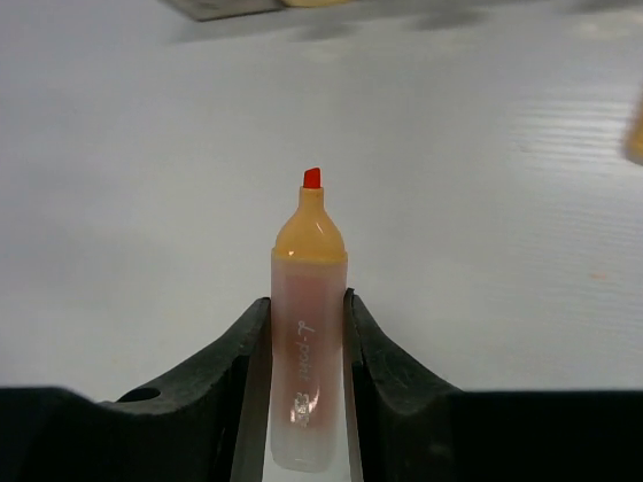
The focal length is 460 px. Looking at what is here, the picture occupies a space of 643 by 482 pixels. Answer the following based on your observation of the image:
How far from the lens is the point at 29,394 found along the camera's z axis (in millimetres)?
35

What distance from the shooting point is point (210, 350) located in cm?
9.7

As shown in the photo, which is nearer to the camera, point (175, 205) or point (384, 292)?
point (384, 292)

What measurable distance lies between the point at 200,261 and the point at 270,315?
0.688 feet

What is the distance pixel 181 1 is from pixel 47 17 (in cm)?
19.6

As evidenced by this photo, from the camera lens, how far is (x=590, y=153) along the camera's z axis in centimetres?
23.0

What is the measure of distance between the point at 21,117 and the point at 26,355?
0.730 feet

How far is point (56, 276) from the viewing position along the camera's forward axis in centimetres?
40.1

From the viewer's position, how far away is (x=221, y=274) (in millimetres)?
325

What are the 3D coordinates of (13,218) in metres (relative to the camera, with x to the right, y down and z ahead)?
(-0.293, -0.021, 0.429)

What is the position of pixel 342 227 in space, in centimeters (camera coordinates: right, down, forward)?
(1.3, -0.8, 28.7)

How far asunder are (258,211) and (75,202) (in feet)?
0.62

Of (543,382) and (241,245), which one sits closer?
(543,382)

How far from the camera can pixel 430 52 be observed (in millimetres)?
266

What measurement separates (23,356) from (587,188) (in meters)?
0.47

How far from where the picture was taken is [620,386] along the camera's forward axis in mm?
222

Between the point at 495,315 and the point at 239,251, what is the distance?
0.17 metres

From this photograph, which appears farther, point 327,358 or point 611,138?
point 611,138

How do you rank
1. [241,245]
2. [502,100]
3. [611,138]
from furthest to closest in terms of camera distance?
[241,245], [502,100], [611,138]

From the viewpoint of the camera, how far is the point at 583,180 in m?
0.23

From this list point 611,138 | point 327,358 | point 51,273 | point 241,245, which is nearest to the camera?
point 327,358

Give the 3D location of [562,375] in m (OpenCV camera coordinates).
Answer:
(0.125, 0.070, 0.233)

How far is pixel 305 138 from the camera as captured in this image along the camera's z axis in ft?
0.98
